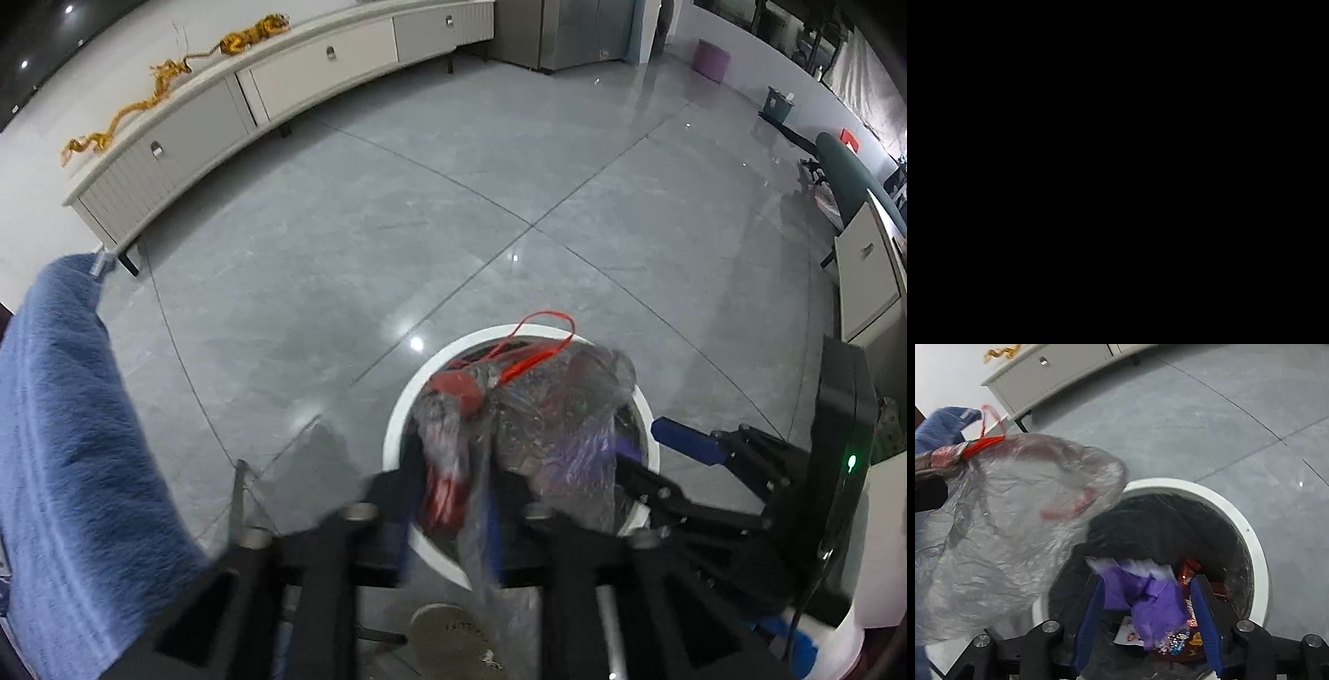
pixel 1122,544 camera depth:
34 centimeters
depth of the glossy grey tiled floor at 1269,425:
59 centimeters
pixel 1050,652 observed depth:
7 centimeters
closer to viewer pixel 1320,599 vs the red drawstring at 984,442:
the red drawstring at 984,442
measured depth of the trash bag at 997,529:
11 centimeters
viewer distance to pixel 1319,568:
34 centimeters
